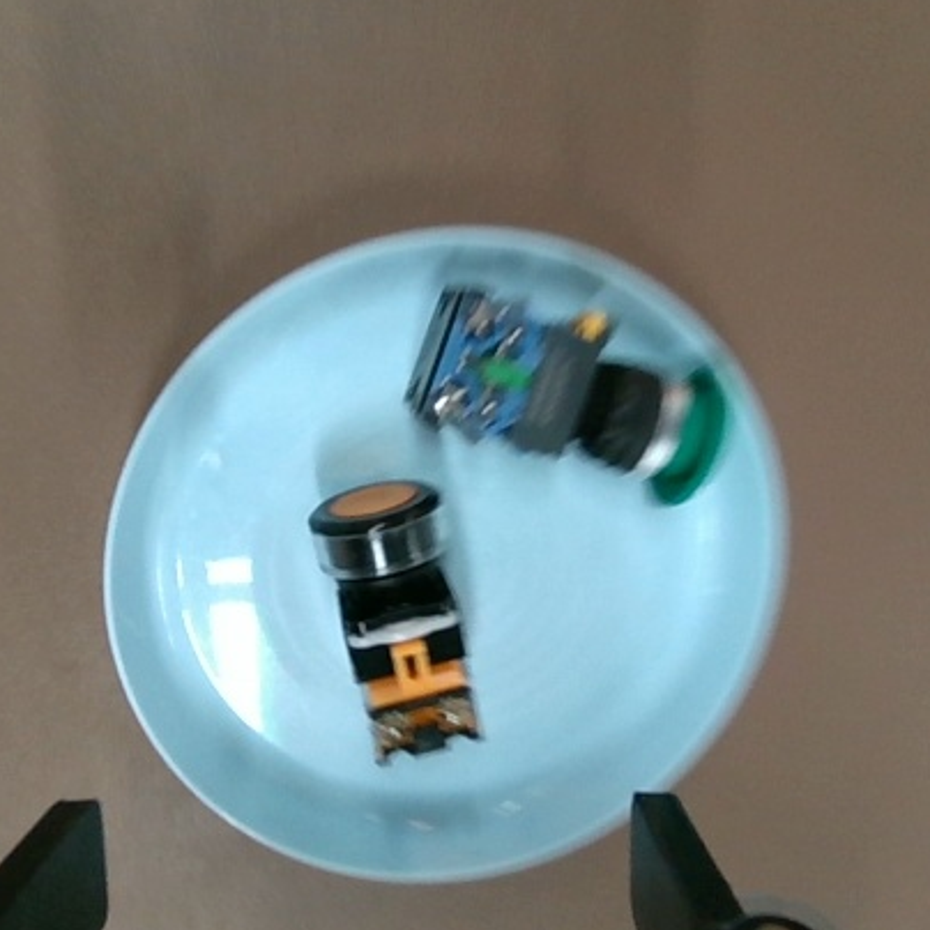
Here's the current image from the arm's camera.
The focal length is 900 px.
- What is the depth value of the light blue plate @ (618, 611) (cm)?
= 27.0
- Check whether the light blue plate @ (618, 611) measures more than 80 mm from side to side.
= yes
